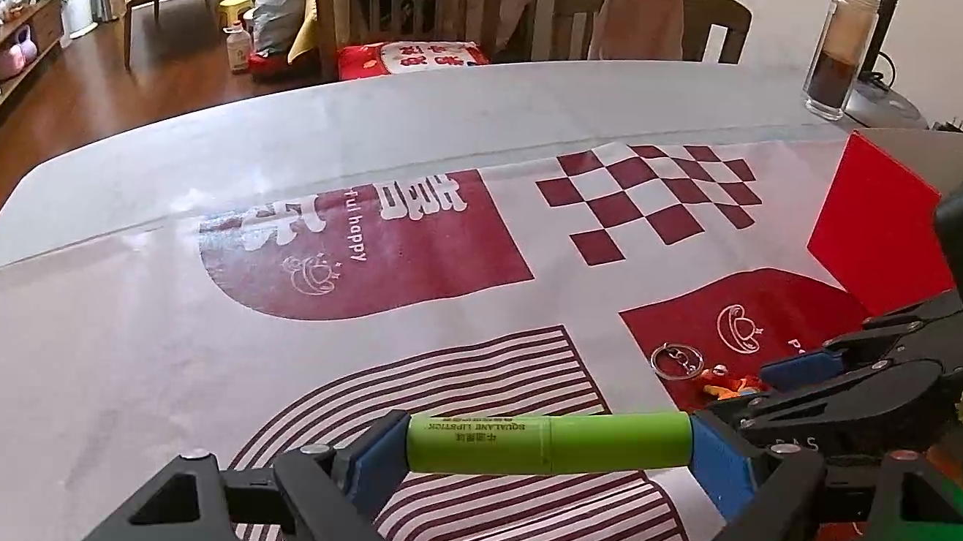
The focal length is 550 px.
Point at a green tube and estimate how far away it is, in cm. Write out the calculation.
Position in the image: (529, 442)
Opposite edges: (548, 416), (549, 473)
Apparent size = sqrt((549 - 548)^2 + (473 - 416)^2) = 57 px
Actual size: about 1.5 cm
Distance = focal length * actual size / apparent size = 550 * 1.5 / 57 = 14.5 cm
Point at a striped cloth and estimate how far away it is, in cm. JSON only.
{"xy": [444, 522], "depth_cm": 22.2}
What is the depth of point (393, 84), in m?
0.523
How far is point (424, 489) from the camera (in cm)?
23.1
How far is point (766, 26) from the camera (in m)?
1.061
